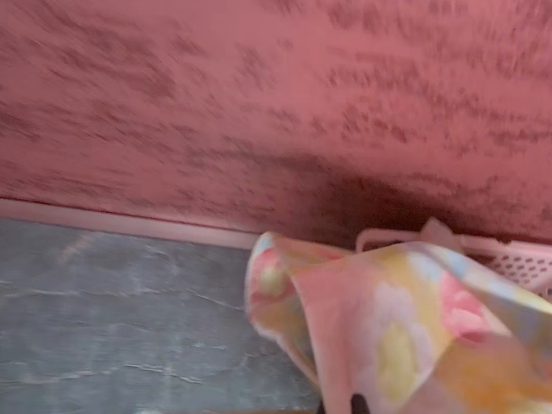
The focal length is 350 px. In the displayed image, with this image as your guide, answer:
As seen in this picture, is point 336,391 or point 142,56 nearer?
point 336,391

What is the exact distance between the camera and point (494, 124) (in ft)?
0.81

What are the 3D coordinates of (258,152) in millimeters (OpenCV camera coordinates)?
(-12, -43, 311)

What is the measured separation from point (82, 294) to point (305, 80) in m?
0.29

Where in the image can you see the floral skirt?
(481, 379)

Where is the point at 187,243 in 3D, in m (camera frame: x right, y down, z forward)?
(-0.092, 0.038, 0.409)

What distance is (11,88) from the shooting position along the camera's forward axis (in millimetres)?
295

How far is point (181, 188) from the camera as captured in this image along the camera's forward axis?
374mm

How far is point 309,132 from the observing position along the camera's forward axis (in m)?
0.28

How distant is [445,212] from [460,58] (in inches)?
7.01

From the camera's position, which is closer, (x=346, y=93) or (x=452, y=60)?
(x=452, y=60)

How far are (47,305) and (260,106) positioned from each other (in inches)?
10.68

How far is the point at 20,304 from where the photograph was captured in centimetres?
36.8

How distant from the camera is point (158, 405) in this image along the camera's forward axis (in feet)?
1.07

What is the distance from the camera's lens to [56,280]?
381 mm

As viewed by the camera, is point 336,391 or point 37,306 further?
point 37,306

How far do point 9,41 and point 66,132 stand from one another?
7.9 centimetres

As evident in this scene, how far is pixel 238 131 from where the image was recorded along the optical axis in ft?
0.97
